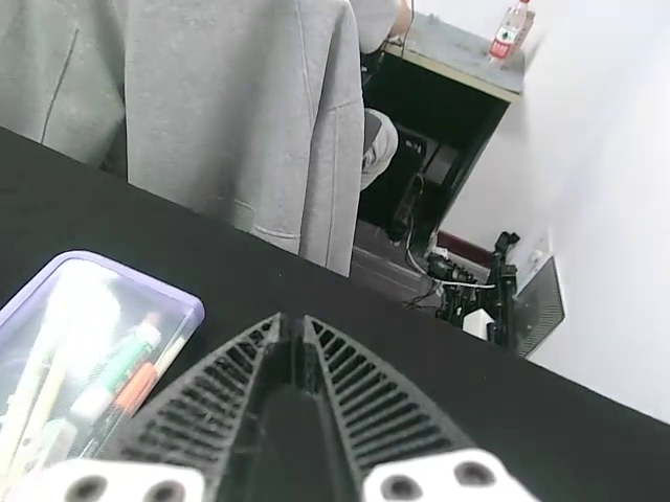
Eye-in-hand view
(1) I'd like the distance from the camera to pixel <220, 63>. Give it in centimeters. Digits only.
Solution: 61.9
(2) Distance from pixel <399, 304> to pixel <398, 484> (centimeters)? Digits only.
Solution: 42.3
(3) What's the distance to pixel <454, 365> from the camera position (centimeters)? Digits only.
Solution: 45.4
